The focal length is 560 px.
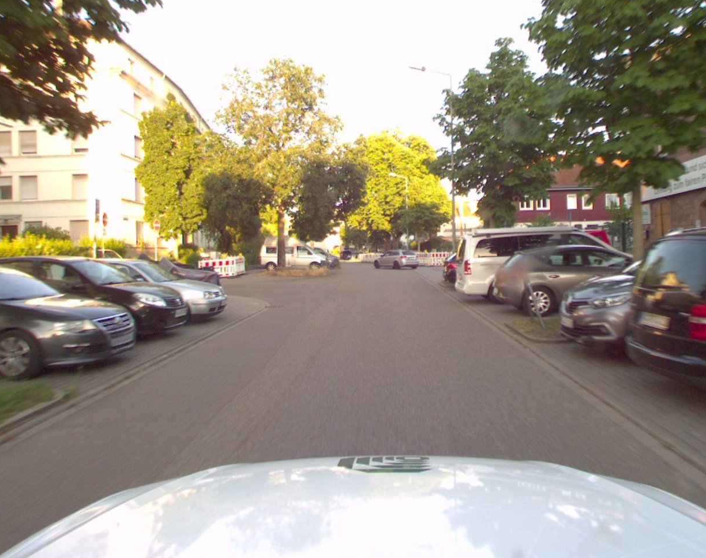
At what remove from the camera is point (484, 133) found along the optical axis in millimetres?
19566

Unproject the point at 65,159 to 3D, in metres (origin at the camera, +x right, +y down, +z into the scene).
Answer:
(-19.03, -7.88, 37.60)

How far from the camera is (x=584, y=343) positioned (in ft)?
23.2

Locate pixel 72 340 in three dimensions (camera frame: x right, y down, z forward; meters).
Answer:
(-3.54, 0.75, 7.31)

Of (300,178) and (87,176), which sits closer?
(300,178)

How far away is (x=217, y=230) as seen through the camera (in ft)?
158

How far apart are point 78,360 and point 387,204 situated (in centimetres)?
6179

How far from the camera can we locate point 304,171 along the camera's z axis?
103 ft

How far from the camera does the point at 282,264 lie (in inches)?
1397

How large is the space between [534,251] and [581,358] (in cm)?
477

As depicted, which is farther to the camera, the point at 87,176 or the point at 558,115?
the point at 87,176

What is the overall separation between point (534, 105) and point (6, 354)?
28.1ft

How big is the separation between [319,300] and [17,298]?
10.3m

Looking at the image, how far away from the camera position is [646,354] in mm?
5189

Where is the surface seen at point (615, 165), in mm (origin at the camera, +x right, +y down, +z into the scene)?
(5008, -2129, 10307)

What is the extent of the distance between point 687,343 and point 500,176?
66.0ft

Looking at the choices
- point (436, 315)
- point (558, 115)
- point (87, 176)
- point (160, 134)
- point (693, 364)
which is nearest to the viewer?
point (693, 364)

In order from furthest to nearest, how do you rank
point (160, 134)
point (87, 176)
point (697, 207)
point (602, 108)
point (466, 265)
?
1. point (87, 176)
2. point (160, 134)
3. point (697, 207)
4. point (466, 265)
5. point (602, 108)

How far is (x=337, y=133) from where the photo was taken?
1414 inches

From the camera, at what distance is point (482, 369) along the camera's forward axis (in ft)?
23.0

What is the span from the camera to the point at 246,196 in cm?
3106

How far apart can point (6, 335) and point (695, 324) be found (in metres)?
7.67

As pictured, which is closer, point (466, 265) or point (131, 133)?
point (466, 265)
